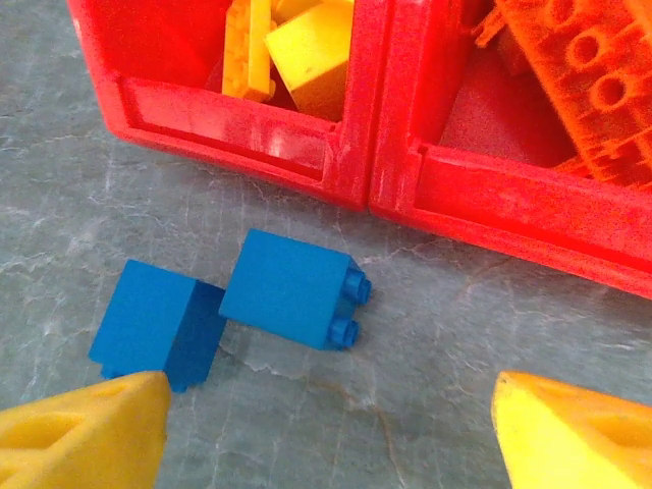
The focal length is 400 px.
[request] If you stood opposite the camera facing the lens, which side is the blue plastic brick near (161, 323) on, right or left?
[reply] Right
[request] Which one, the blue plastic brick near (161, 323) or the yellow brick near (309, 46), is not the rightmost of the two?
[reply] The blue plastic brick
